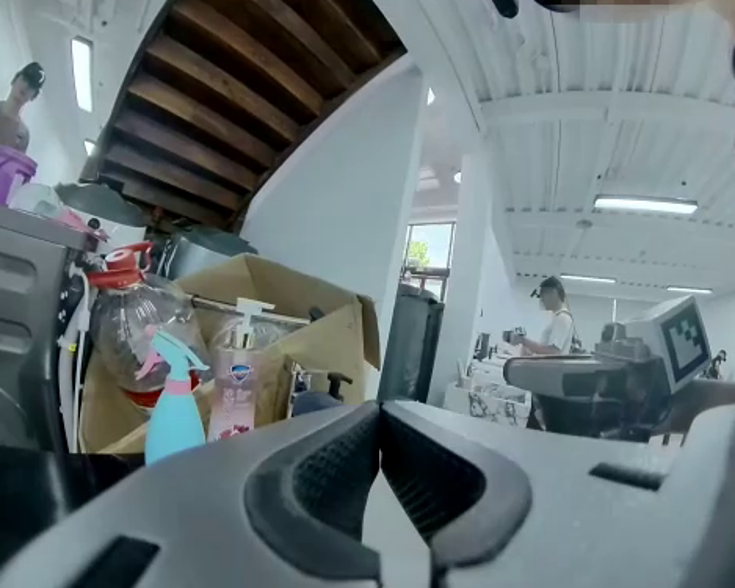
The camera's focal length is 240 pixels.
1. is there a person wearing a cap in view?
Yes, in the background on the right.
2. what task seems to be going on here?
Unclear; the gripper looks empty, near some bottles.
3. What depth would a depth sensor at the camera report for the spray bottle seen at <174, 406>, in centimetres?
About 22 cm.
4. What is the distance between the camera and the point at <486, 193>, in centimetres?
About 165 cm.
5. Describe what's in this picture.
A fisheye wrist-camera view shows a black and grey gripper in front of a cardboard box and assorted bottles, with a wooden staircase overhead and a person in a cap in a bright white room behind.
